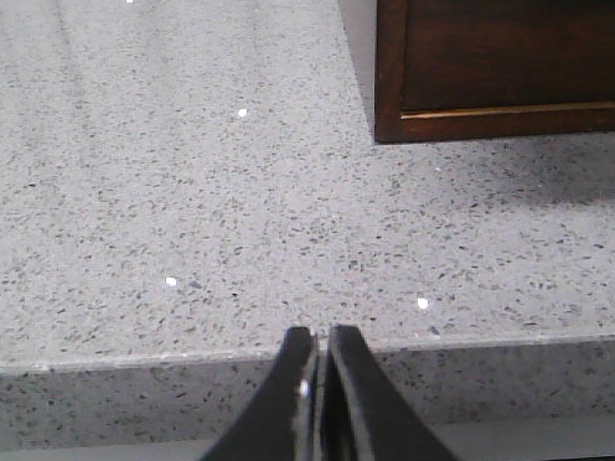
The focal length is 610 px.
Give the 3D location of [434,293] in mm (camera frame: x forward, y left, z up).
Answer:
(204, -42, -21)

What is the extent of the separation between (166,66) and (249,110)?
0.090 metres

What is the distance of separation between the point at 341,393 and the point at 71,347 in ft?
0.441

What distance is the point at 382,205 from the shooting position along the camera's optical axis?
245 mm

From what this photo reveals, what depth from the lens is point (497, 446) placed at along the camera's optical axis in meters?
0.212

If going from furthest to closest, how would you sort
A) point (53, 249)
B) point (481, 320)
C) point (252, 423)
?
point (53, 249), point (481, 320), point (252, 423)

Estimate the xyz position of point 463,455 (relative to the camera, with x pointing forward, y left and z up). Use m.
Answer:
(0.216, -0.054, -0.078)

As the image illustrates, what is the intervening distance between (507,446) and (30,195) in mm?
214

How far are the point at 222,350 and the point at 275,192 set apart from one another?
85mm

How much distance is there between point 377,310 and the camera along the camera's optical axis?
0.199 metres

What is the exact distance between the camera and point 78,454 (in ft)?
0.696

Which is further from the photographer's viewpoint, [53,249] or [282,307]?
[53,249]

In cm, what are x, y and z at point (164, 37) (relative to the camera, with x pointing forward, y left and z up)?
(42.1, 9.9, 13.4)

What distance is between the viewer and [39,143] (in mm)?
305

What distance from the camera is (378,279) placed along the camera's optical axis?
0.692 ft

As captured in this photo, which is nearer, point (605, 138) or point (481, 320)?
point (481, 320)

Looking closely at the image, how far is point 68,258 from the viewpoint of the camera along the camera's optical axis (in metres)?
0.231

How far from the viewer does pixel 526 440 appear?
210 mm

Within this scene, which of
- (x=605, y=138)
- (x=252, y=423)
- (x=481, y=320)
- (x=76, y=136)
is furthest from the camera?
(x=76, y=136)

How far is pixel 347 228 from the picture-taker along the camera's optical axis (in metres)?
0.234

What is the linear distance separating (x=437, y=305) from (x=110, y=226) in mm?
131

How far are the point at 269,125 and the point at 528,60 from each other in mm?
125

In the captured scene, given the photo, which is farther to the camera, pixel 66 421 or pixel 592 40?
pixel 592 40
